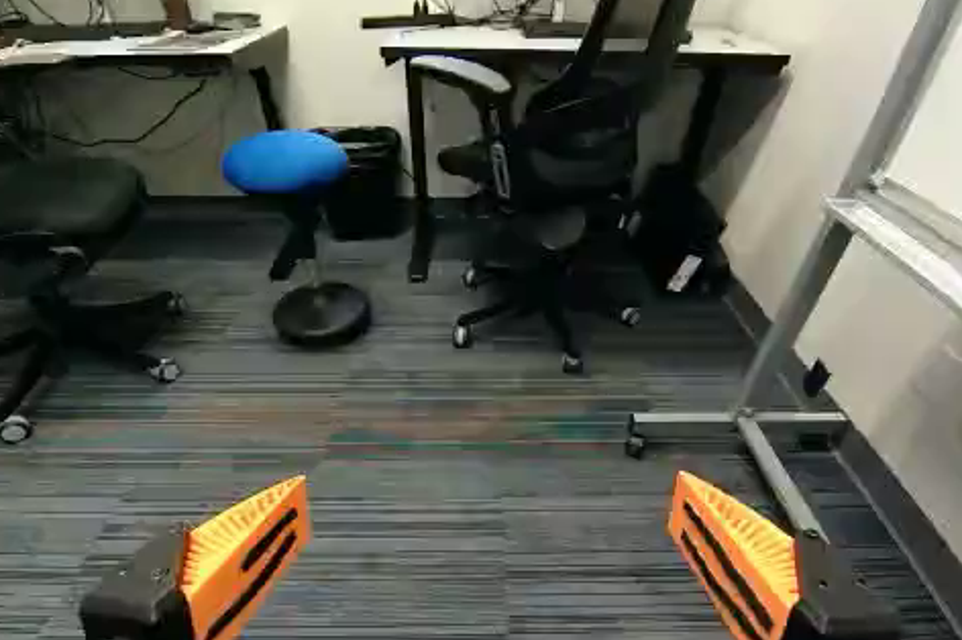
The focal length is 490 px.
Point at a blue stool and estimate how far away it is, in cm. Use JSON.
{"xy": [290, 164], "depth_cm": 119.7}
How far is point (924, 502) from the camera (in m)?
1.021
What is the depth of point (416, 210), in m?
2.068
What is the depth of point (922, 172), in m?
0.721
